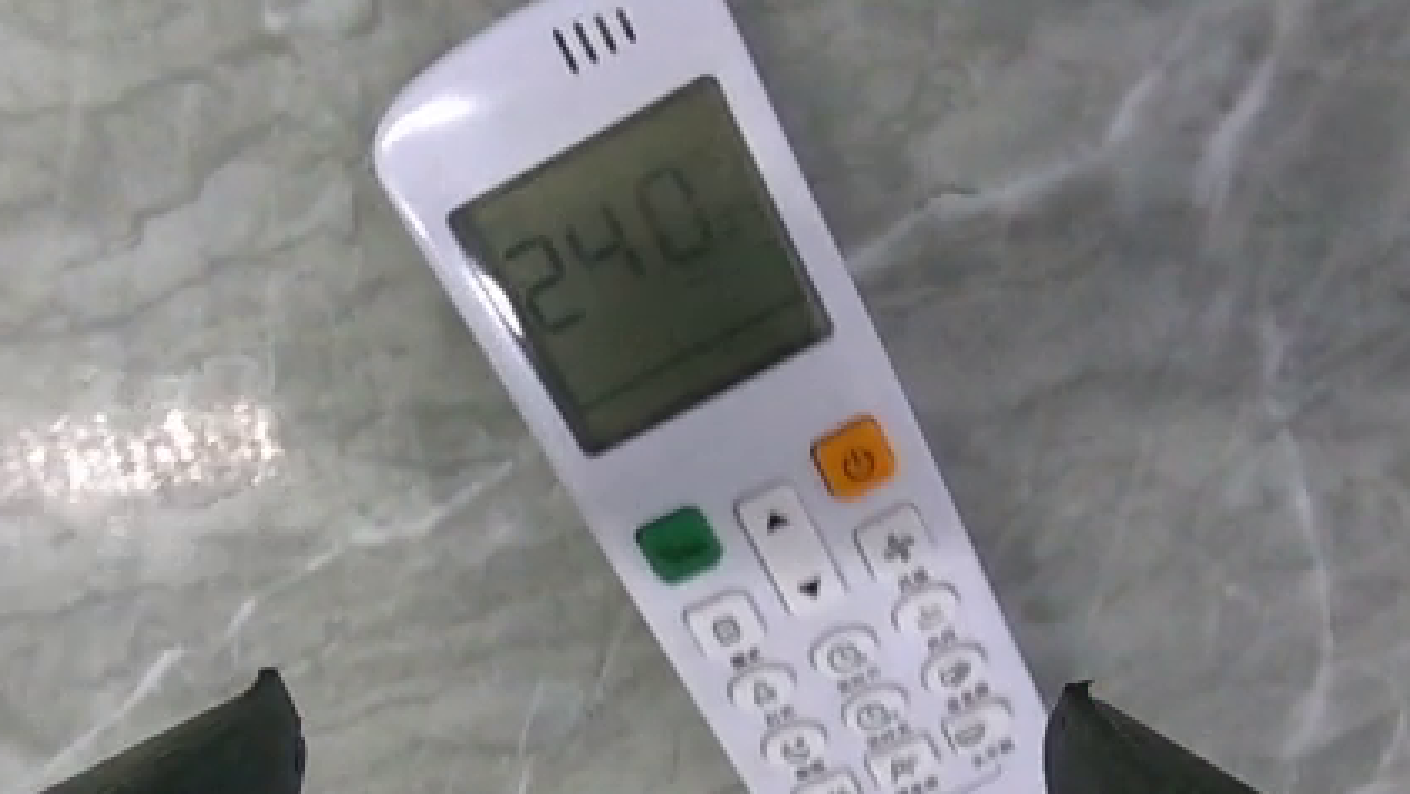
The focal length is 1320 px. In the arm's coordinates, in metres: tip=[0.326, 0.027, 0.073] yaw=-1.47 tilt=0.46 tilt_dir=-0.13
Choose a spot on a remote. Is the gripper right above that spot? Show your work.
Remote: at (594, 175)
Where the gripper would land: (645, 582)
Gap right in the picture ≈ -0.005 m
Gap up in the picture ≈ 0.055 m
Picture right, in the arm's axes = (cos(yaw), sin(yaw)) = (cos(-1.47), sin(-1.47)) = (0.101, -0.995)
Picture up, in the arm's axes = (-sin(yaw), cos(yaw)) = (0.995, 0.101)
Move = gap right · picture right + gap up · picture up = -0.005 · (0.101, -0.995) + 0.055 · (0.995, 0.101) = (0.054, 0.011) m
Target = tip + move = (0.326, 0.027) + (0.054, 0.011) = (0.380, 0.038) m
Distance to move = √(0.054² + 0.011²) = 0.055 m
Lined up (within 0.02 m)? 0.055 ≥ 0.02, so no
